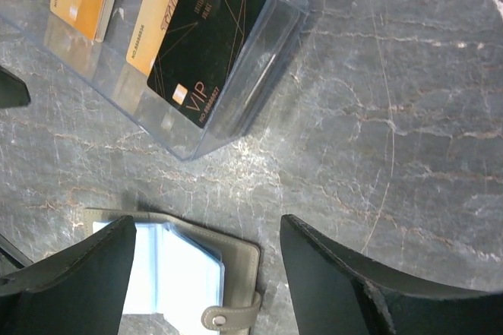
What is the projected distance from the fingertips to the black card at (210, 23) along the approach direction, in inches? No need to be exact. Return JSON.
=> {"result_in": 4}
